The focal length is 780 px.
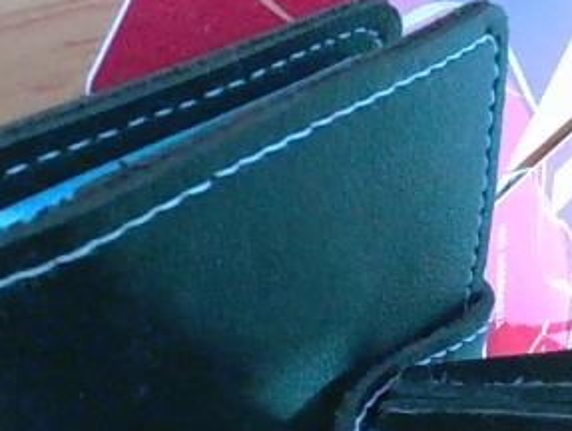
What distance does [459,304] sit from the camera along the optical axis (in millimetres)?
104

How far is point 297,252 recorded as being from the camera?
0.078 metres

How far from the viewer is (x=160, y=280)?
66 millimetres

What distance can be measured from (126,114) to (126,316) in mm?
18

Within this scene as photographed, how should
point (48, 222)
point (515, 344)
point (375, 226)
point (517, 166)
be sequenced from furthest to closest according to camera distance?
point (515, 344) > point (517, 166) > point (375, 226) > point (48, 222)

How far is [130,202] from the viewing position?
6.1cm

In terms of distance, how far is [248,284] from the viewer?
7.4 centimetres

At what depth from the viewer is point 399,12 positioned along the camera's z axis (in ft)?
0.326

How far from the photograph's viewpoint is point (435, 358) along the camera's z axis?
10.0cm

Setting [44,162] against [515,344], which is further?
[515,344]

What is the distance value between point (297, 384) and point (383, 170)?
0.083 feet

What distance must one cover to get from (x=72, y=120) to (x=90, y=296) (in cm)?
1.6

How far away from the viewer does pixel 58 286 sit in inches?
2.32

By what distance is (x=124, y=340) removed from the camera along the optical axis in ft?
0.214

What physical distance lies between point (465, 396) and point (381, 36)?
0.042 metres

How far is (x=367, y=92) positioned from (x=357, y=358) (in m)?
0.032

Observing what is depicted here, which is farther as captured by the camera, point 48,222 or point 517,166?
point 517,166

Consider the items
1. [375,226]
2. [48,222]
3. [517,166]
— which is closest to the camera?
[48,222]

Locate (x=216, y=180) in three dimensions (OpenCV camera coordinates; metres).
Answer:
(-0.006, -0.003, 0.067)

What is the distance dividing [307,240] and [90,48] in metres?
0.028

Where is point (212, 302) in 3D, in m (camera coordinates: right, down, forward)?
(-0.007, 0.008, 0.072)

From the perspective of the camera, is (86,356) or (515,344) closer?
(86,356)

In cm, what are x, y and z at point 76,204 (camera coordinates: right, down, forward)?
(-1.6, -0.1, 5.9)
